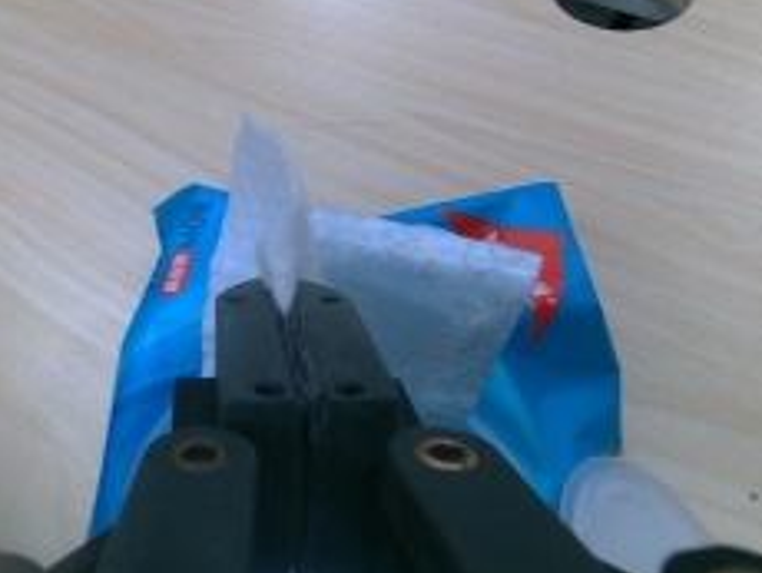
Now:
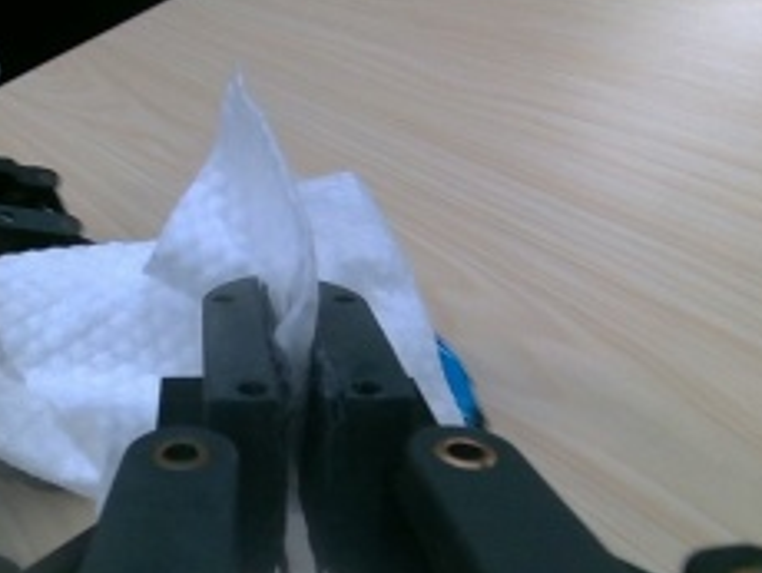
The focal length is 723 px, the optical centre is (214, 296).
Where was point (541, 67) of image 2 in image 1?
out of view
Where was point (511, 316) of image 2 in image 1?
out of view
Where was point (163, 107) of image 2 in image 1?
out of view
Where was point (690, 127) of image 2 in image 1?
[70, 65]
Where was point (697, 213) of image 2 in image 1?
[45, 169]
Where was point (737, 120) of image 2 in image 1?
[108, 54]
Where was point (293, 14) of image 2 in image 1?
out of view
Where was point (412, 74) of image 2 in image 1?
out of view
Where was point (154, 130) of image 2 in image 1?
out of view
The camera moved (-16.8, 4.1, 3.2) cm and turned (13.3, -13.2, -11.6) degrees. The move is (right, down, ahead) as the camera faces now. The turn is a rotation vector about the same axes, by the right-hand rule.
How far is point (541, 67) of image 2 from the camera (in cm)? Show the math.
Match in image 1: out of view, so can't triangulate
Estimated depth ≈ 34.9 cm
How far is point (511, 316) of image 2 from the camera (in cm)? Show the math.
Match in image 1: out of view, so can't triangulate
Estimated depth ≈ 24.4 cm
